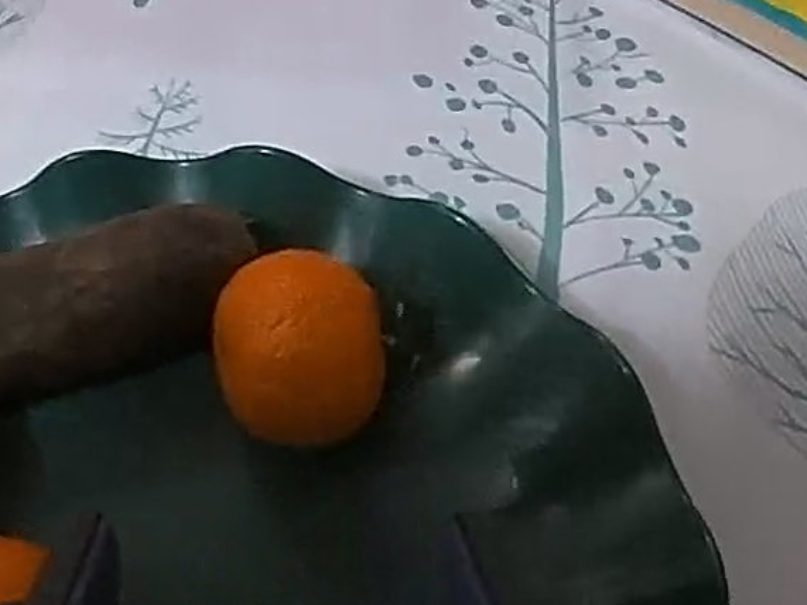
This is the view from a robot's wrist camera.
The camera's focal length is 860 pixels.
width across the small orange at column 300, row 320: 0.033m
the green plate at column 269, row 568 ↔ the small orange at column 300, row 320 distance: 0.054m
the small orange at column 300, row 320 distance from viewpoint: 0.163m
